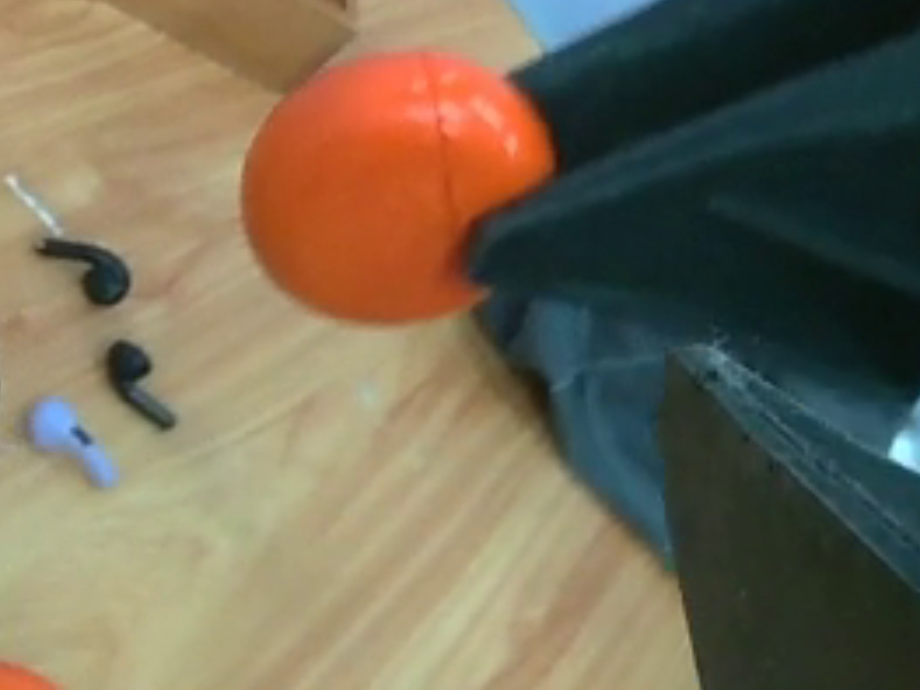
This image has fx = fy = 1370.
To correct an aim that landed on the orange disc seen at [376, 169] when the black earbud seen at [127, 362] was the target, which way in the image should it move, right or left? Left
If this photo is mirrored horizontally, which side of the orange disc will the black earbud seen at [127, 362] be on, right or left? Right
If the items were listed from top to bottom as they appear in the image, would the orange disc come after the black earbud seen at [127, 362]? No
